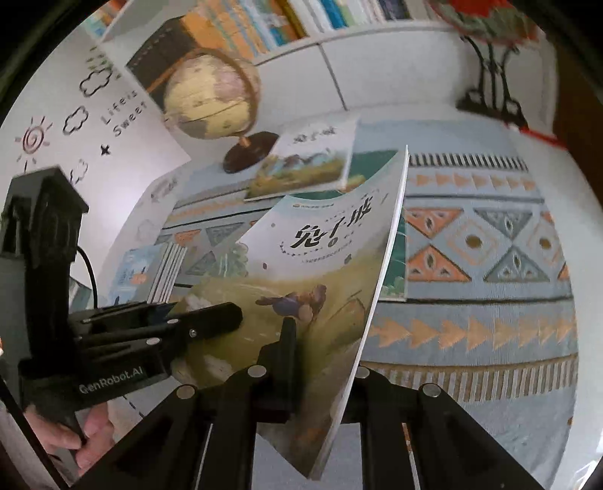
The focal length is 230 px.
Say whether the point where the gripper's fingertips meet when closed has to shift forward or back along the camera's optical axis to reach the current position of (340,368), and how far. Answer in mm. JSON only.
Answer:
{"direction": "back", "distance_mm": 49}

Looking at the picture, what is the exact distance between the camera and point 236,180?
1.373 feet

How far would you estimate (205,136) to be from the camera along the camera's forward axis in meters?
0.351

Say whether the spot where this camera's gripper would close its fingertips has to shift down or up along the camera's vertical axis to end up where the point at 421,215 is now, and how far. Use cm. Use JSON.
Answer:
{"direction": "up", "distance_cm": 9.4}

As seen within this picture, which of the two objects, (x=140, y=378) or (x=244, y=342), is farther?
(x=244, y=342)

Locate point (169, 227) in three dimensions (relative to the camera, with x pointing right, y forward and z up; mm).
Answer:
(-299, 448, 88)

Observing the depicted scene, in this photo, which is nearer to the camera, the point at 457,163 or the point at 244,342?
the point at 244,342

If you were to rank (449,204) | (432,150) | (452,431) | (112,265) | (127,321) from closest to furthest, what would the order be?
(452,431) < (127,321) < (449,204) < (432,150) < (112,265)

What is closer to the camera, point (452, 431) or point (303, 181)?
point (452, 431)

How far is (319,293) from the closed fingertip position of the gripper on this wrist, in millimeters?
23

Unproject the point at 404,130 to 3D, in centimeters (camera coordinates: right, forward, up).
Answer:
(16.7, 31.3, 22.8)

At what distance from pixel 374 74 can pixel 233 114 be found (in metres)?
0.287

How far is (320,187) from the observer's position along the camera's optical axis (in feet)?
0.971

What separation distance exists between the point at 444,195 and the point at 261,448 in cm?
33.8

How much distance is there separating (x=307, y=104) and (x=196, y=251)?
39.3 cm

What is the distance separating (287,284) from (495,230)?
222mm

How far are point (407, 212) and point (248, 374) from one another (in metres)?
0.233

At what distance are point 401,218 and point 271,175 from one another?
0.228 m

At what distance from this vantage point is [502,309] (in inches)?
5.93

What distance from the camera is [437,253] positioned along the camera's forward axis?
0.204 meters

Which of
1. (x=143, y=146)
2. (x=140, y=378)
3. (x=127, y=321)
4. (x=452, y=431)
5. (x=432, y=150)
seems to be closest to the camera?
(x=452, y=431)

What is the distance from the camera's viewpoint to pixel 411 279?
0.667 ft

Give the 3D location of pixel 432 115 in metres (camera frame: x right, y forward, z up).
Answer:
(0.237, 0.312, 0.280)

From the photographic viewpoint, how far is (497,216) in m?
0.189

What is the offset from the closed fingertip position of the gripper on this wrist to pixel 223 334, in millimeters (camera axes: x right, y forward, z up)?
(-56, 18, -9)

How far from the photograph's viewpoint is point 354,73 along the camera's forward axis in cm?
33.7

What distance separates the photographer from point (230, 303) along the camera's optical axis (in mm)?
149
